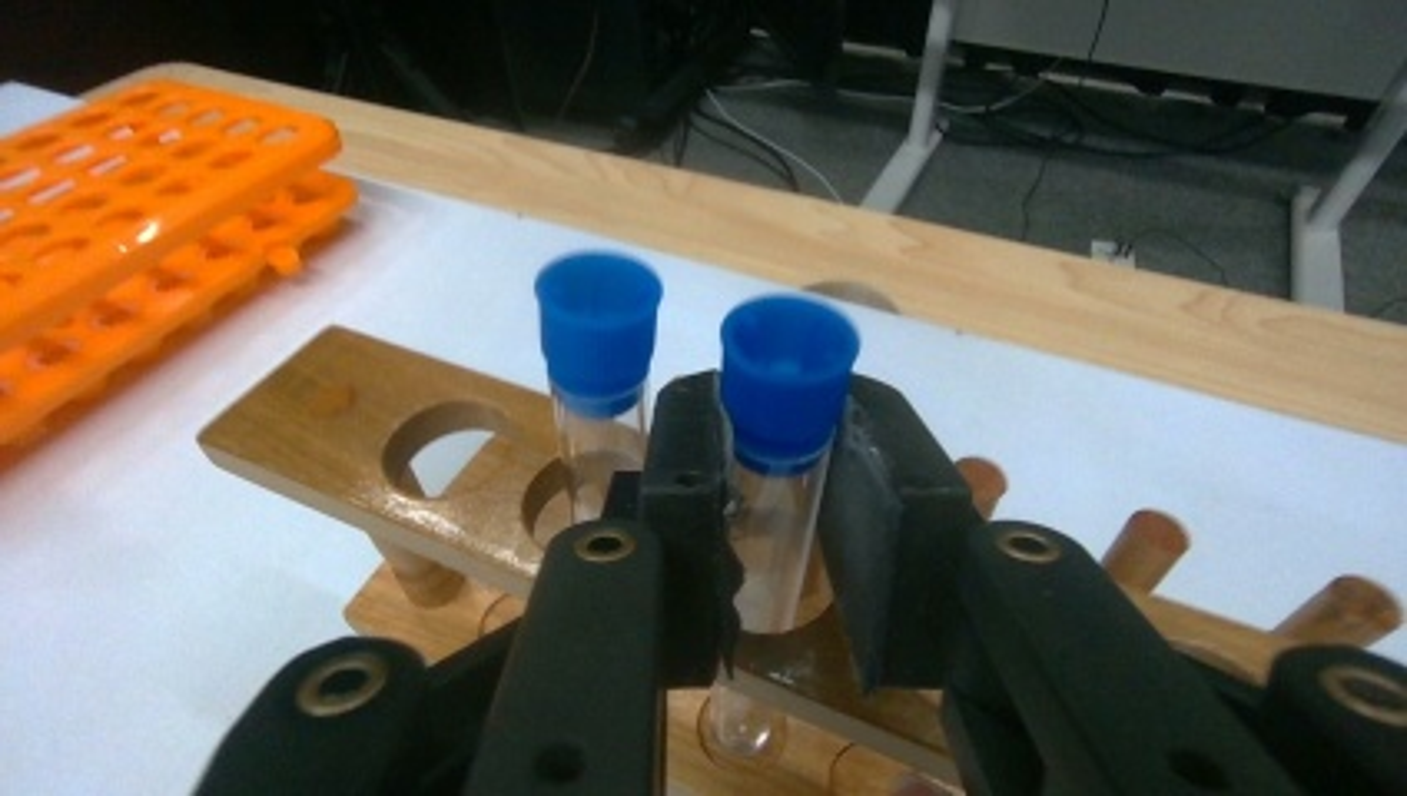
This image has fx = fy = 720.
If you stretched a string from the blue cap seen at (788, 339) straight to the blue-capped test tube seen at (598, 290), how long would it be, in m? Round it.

0.03 metres.

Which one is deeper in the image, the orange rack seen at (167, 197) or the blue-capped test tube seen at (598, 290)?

The orange rack.

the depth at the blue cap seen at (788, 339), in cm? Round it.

8 centimetres.

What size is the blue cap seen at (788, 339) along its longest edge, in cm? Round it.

2 centimetres.

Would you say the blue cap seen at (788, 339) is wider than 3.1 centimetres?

No.

